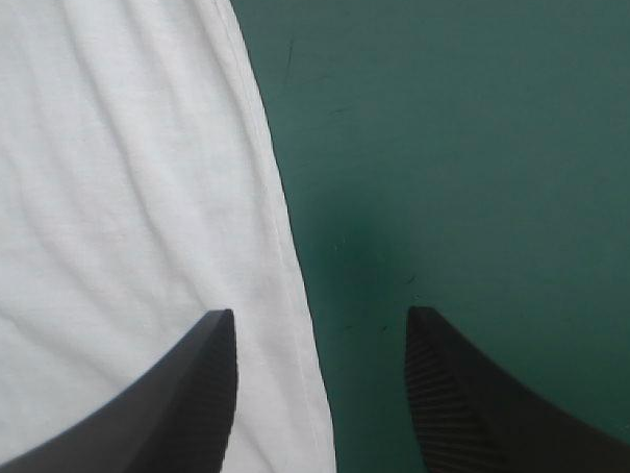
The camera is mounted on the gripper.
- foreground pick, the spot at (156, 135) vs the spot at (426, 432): The spot at (426, 432).
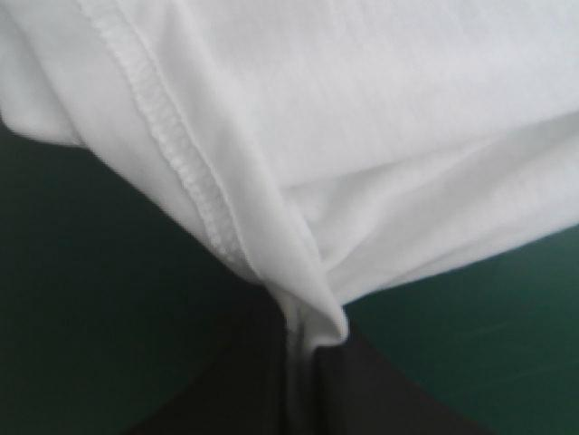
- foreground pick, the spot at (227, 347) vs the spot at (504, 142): The spot at (227, 347).
